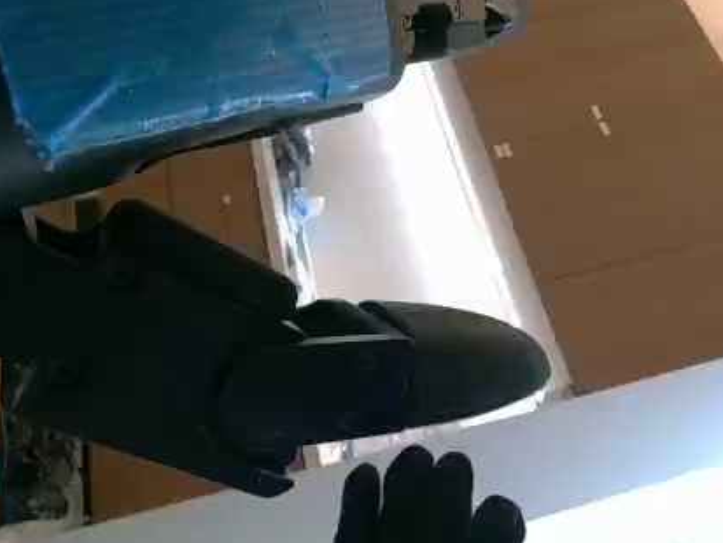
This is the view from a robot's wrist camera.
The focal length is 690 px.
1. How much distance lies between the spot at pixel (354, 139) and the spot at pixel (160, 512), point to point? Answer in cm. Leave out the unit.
186.8
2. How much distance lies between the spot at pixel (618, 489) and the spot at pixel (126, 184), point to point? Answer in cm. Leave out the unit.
175.1
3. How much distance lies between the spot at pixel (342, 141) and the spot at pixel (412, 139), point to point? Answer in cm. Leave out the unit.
26.9
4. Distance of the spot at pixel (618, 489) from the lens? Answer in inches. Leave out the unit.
36.2
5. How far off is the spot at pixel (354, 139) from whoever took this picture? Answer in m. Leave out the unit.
2.631
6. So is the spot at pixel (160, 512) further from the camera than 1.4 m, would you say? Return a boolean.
False
